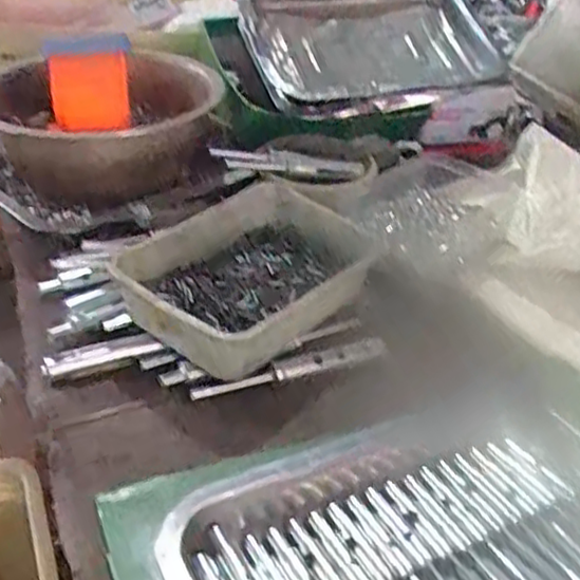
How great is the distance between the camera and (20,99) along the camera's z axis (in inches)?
29.00

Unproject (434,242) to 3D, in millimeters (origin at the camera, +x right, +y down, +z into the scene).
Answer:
(127, -42, 634)

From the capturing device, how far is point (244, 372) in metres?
0.47

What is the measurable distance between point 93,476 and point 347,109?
44.5 cm

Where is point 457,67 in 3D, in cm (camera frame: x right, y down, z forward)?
(17.7, -23.6, 75.8)

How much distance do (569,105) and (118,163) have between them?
561 mm

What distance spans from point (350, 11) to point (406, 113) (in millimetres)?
139

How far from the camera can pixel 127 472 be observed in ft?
1.42

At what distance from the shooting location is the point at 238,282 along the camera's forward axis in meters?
0.56

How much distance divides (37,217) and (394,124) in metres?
0.38

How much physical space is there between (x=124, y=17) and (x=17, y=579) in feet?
2.37

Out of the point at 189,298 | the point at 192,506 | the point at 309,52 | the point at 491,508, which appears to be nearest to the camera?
the point at 192,506

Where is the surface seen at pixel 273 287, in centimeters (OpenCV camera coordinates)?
(-1.3, -0.2, 55.1)

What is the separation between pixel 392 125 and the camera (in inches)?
30.04

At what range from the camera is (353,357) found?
1.652 feet

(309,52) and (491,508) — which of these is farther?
(309,52)

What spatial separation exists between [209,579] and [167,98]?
502 mm

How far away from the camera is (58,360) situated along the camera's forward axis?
473mm

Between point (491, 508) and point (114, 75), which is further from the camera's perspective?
point (114, 75)

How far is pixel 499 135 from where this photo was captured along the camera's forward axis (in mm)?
837

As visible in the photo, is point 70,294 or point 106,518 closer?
point 106,518

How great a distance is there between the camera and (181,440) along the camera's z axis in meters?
0.45

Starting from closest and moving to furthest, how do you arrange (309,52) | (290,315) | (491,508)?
(491,508), (290,315), (309,52)
